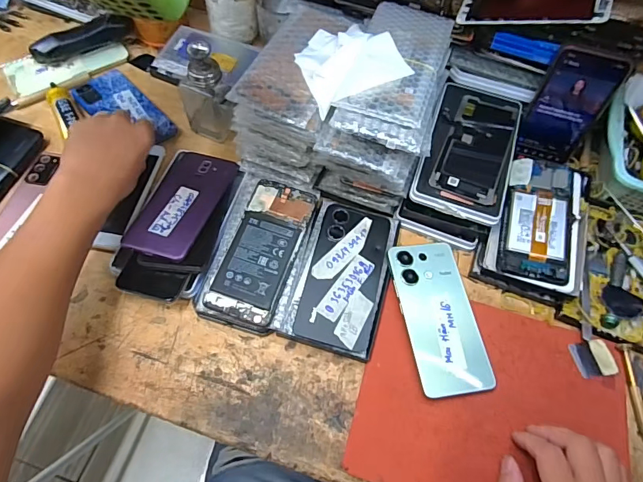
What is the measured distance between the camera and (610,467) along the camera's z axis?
349 mm

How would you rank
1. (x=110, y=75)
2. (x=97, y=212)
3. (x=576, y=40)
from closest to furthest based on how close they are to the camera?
1. (x=97, y=212)
2. (x=576, y=40)
3. (x=110, y=75)

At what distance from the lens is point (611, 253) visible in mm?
495

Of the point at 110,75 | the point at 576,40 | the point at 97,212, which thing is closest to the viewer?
the point at 97,212

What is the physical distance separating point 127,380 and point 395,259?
0.297 metres

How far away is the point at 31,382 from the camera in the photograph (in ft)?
1.074

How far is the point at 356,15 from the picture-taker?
508 millimetres

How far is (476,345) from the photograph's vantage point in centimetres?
43.4

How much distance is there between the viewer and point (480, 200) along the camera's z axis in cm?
46.9

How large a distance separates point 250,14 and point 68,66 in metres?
0.269

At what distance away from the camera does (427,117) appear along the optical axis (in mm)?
421

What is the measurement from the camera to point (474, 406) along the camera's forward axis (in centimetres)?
41.0

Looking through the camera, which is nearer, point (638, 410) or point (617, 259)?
point (638, 410)

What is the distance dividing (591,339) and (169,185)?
1.593 ft

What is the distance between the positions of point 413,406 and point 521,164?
315mm

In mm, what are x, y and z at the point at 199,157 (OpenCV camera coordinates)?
(-151, -103, 525)

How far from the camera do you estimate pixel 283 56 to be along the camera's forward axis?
18.09 inches

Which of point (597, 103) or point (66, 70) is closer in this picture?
point (597, 103)

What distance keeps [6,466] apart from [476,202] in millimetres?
471

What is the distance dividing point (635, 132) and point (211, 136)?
1.701ft

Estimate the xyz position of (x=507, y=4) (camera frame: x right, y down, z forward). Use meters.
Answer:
(0.221, -0.282, 0.518)

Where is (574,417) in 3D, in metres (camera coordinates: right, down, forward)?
(0.236, 0.165, 0.409)

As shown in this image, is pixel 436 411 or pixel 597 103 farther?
pixel 597 103
